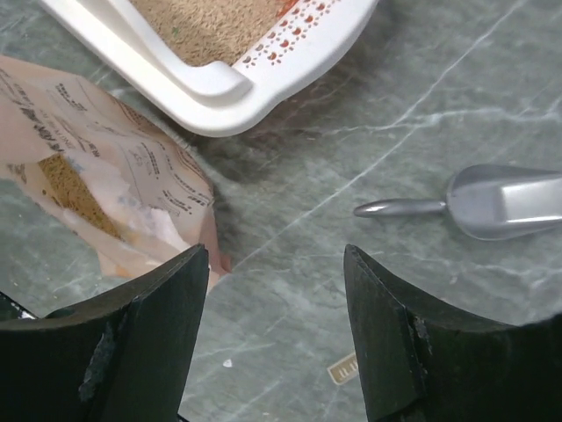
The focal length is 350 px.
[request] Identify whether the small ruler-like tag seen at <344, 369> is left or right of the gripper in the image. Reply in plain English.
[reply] With respect to the fingers, the small ruler-like tag seen at <344, 369> is located on the right.
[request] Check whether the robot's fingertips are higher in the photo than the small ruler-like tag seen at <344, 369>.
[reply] Yes.
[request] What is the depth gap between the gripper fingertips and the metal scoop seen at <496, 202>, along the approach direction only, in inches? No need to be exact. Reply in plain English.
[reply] Ignoring sideways offset, the metal scoop seen at <496, 202> is ahead of the fingertips along the tool axis by 6in.
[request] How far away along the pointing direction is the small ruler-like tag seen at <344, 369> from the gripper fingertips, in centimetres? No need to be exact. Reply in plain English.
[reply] The gripper's remaining advance to be level with the small ruler-like tag seen at <344, 369> is 2cm.
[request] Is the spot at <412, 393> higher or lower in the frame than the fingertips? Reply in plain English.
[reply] The spot at <412, 393> is lower in the frame.
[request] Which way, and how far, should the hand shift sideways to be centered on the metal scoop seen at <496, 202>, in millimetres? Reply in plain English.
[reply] The lateral move that lines the hand up with the metal scoop seen at <496, 202> is 227mm to the right.
